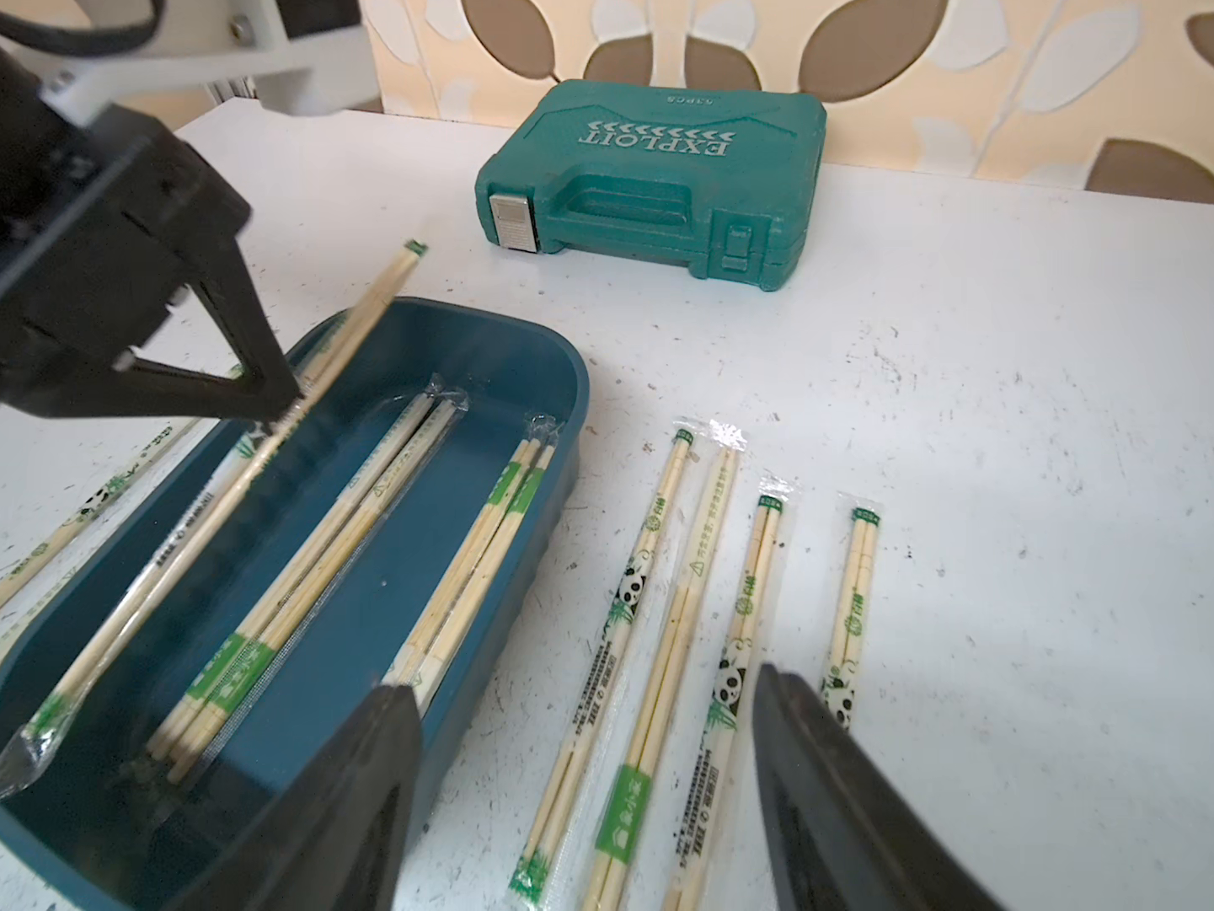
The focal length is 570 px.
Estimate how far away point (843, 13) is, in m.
0.456
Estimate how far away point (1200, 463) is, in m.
0.286
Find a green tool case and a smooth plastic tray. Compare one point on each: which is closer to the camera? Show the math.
Green tool case: pixel (632, 171), depth ≈ 42.0 cm
Smooth plastic tray: pixel (70, 803), depth ≈ 20.9 cm
Comparison: 20.9 < 42.0
Closer: smooth plastic tray
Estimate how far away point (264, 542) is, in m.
0.301
